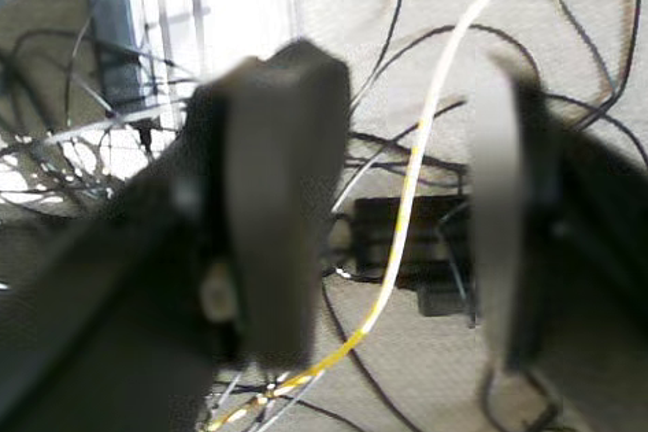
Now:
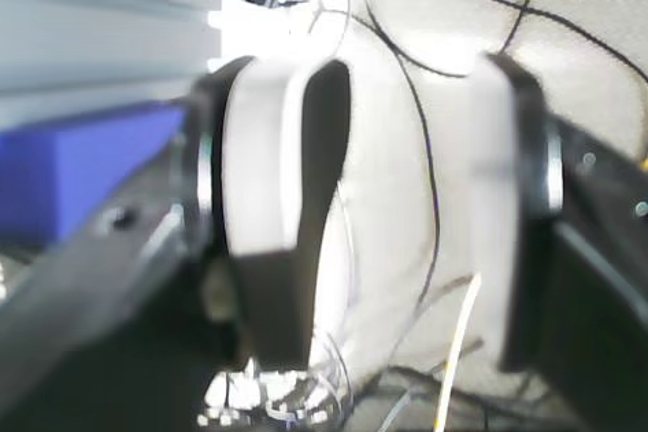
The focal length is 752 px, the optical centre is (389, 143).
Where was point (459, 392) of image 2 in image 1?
[430, 160]
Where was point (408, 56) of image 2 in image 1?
out of view
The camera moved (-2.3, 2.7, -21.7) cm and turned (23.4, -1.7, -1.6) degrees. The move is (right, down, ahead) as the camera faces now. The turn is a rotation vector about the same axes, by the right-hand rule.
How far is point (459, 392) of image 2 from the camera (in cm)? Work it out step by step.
In image 1: (430, 160)
Lens distortion: small
With the camera's turn undone = (430, 160) rotated by (-23.4, 1.7, 1.6) degrees = (453, 491)
Shift in y = 491 - 392 = 99 px
Pixels from centre = 491 - 143 = 348 px
Depth = (focal length * move down - pixels from centre * move ahead) / shift = (752 * 2.7 - 348 * (-21.7)) / 99 = (2030.4 - (-7551.6)) / 99 = 9582 / 99 = 96.8 cm
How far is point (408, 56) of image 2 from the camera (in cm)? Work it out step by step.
In image 1: out of view, so can't triangulate
Depth ~ 92.3 cm
